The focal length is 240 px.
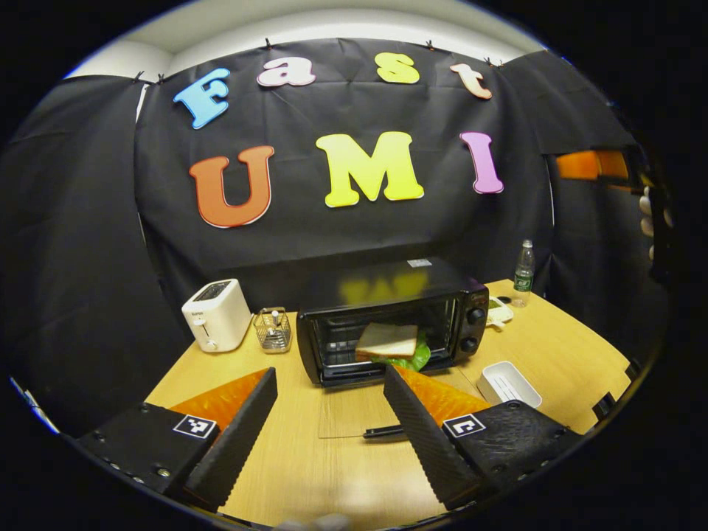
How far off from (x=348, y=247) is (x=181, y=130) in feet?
2.594

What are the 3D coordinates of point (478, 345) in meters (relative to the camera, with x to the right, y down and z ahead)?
(0.227, 0.160, 0.359)

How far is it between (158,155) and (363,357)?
963 mm

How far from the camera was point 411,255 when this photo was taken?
2.414 ft

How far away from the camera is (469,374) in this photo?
0.356m

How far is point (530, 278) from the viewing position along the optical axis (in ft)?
1.639

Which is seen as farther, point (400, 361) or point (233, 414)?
point (400, 361)

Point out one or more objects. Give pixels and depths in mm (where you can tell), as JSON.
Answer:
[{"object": "dark handle", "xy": [385, 432], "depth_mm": 243}, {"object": "electric oven", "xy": [391, 316]}]

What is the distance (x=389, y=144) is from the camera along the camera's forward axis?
660 millimetres

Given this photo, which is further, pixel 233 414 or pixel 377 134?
pixel 377 134

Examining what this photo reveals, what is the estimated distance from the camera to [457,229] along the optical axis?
73.8 centimetres

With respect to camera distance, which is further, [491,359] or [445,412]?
[491,359]

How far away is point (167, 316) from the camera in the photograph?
62.2 cm

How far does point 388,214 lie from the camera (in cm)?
70.3

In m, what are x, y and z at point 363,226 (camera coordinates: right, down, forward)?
(0.031, -0.135, 0.700)

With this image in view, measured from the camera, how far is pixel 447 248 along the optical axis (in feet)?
2.462

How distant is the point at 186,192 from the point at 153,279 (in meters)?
0.352

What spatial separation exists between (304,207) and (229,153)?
0.333 metres
